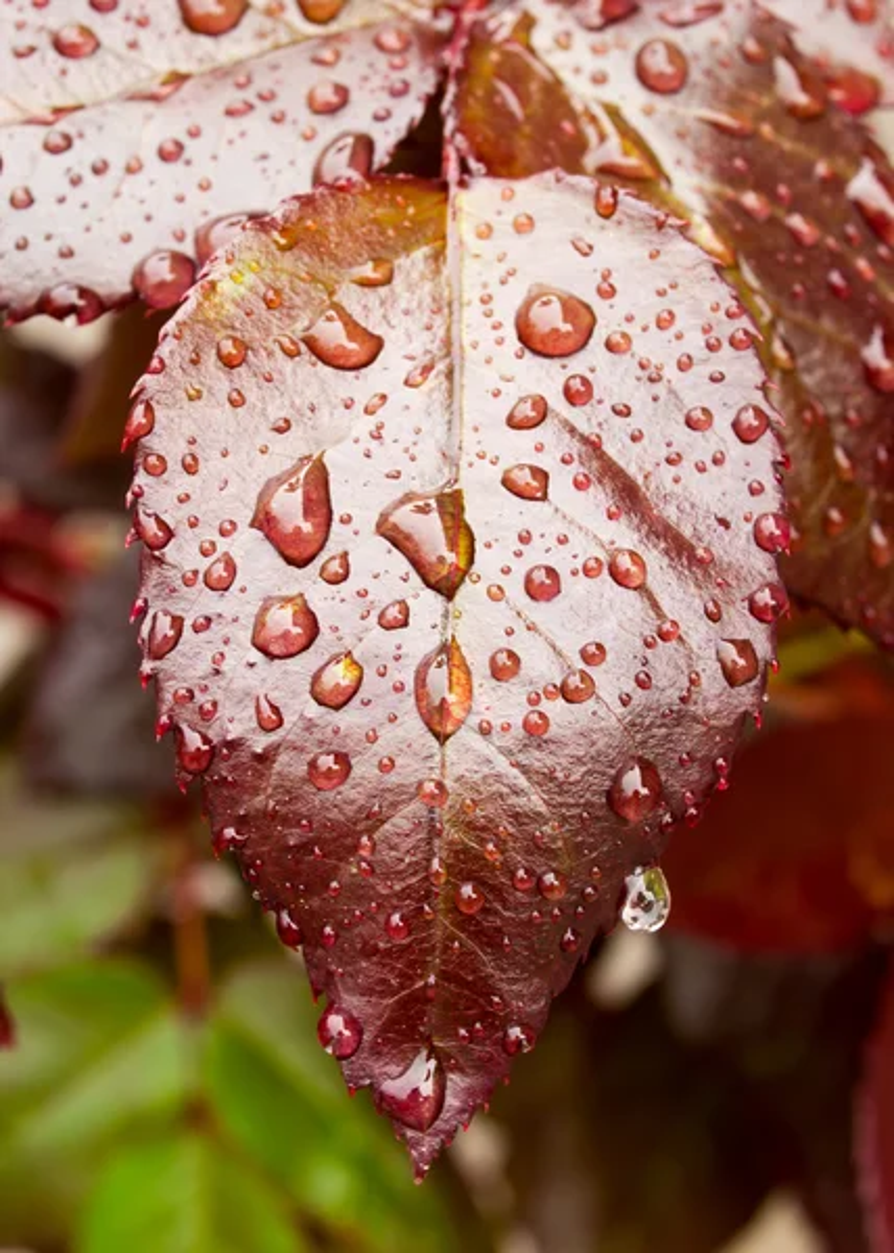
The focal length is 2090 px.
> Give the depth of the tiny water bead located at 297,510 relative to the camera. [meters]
Approx. 0.096 meters
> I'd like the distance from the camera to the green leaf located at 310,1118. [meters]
Approx. 0.170 meters
